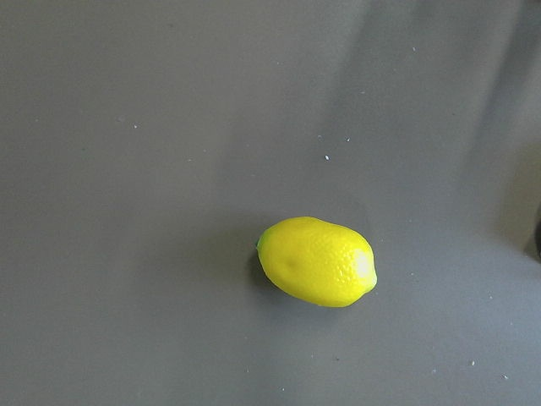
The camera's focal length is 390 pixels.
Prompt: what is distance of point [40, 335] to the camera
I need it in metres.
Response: 0.331

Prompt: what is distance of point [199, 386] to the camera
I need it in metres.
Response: 0.326

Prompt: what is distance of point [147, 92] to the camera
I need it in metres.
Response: 0.338

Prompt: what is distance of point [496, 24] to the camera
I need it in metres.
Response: 0.334

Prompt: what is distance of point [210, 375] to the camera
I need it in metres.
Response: 0.326

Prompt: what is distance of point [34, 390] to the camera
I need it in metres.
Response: 0.329

